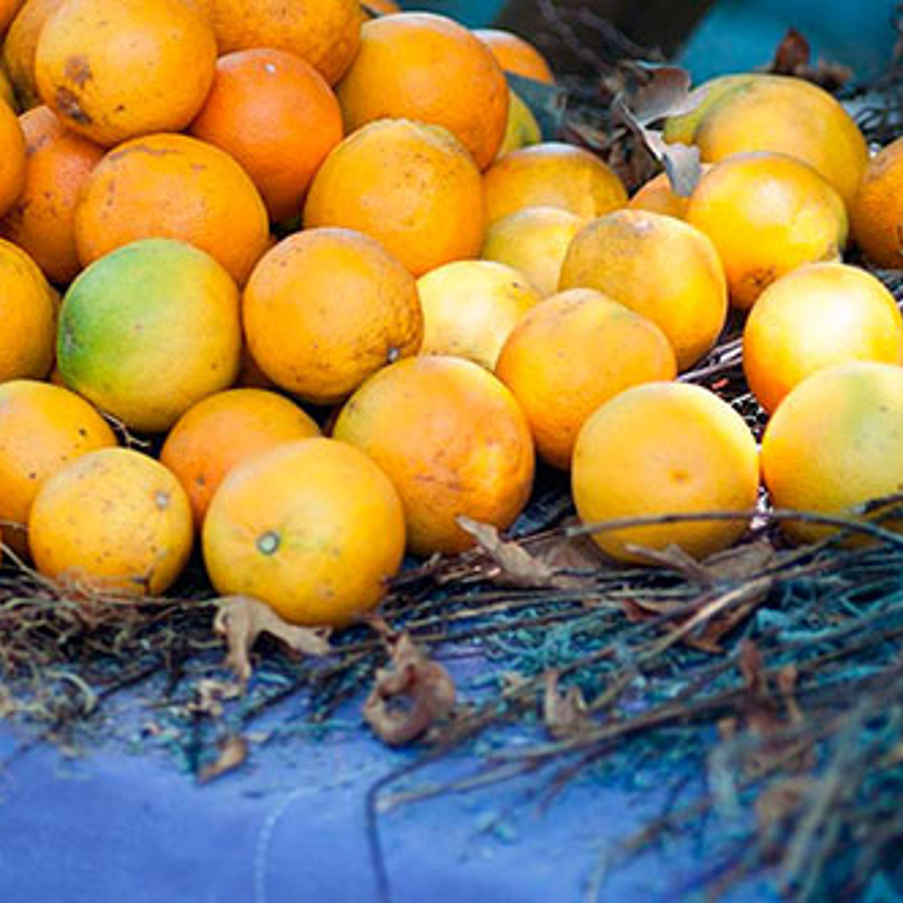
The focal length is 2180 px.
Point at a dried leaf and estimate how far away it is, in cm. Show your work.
Position in the image: (257, 624)
Edge pixels: (216, 624), (327, 645)
Size in pixels = sqrt((327 - 216)^2 + (645 - 624)^2) = 113 px
True size ≈ 4.2 cm
Depth = focal length * true size / size in pixels = 2180 * 4.2 / 113 = 81.0 cm
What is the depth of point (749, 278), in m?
0.996
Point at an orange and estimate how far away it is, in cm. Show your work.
Position in the image: (305, 531)
Edge pixels: (202, 531), (403, 531)
Size in pixels = 403 - 202 = 201 px
True size ≈ 7.5 cm
Depth = focal length * true size / size in pixels = 2180 * 7.5 / 201 = 81.3 cm
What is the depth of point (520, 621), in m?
0.808
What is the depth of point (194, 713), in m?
0.772
